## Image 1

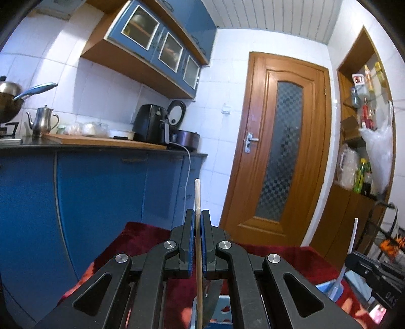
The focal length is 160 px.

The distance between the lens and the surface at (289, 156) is 46.2 in.
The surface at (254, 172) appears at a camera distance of 50.8 in.
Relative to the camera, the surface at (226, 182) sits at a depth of 55.6 in.
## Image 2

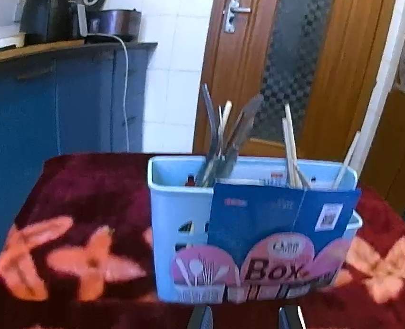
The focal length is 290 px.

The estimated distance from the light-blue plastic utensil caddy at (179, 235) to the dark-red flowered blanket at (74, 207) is 8.1 in.
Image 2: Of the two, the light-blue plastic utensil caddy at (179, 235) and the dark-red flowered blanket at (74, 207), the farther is the dark-red flowered blanket.
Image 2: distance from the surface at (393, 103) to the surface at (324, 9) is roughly 22.2 in
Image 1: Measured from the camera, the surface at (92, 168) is 18.2 in away.
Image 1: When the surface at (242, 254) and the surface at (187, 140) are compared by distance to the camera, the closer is the surface at (242, 254).
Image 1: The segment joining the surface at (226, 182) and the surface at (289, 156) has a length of 24.5 in.
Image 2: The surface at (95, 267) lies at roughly 10.6 in from the camera.
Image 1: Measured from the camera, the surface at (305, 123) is 42.8 in away.
